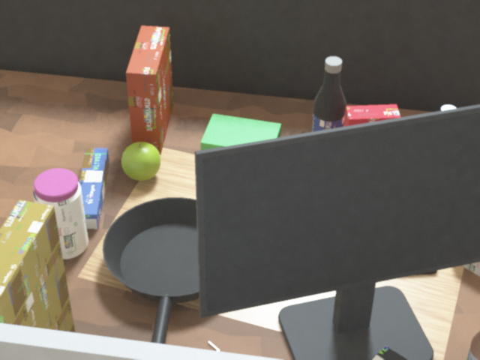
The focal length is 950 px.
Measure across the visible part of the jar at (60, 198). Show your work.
Physical size ≈ 15.7 cm
Endpoints: (46, 171), (85, 248)
Size in the image = √((85 − 46)² + (248 − 171)²) = 86 px
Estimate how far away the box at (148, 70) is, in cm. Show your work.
Physical size ≈ 23.4 cm
Endpoints: (146, 26), (152, 144)
Size in the image = √((152 − 146)² + (144 − 26)²) = 118 px
Distance = focal length × physical size / size in the image = 950 × 23.4 / 118 = 188.4 cm
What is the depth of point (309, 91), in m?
2.032
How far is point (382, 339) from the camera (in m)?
1.514
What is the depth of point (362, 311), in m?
1.502
